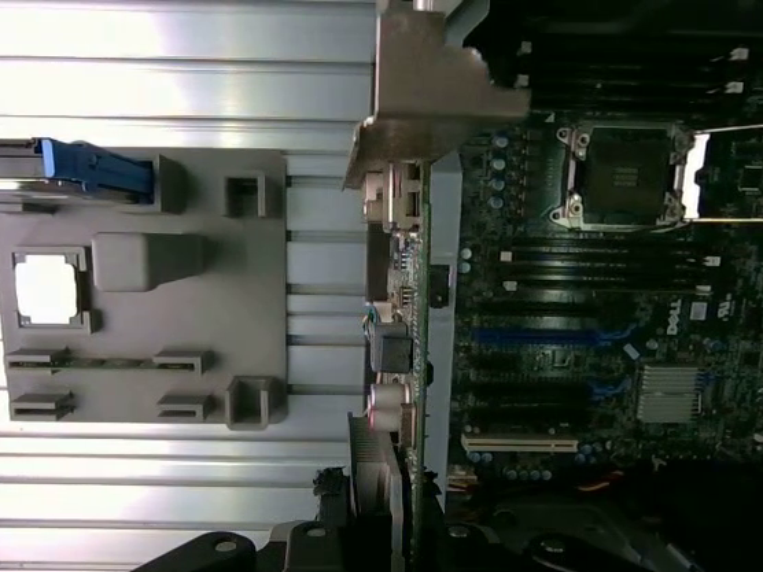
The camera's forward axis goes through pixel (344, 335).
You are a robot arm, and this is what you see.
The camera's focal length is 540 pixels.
What are the coordinates, in centimetres, of the CPU socket in a camera-centered frame with axes x right, y up, z backward?
19.8, 11.8, -37.7
